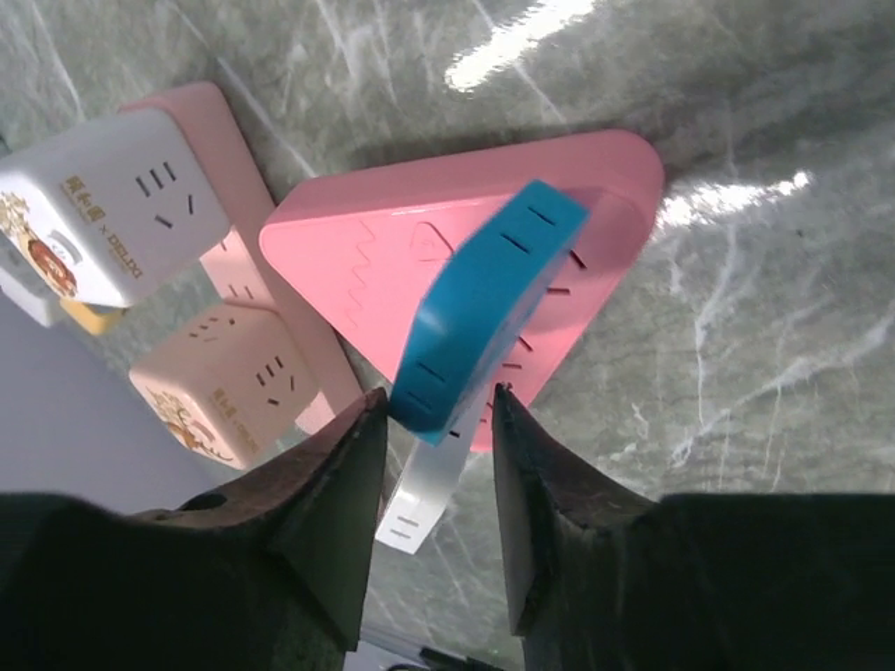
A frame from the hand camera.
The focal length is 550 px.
How far does the hand need to go straight ahead to be even with the white cube at [112, 203] in mm? Leave out the unit.
Answer: 75
How far is the white cube at [112, 203] displaced sideways from the gripper fingers in mm? Leave out the unit. Count left as positive.
Answer: +116
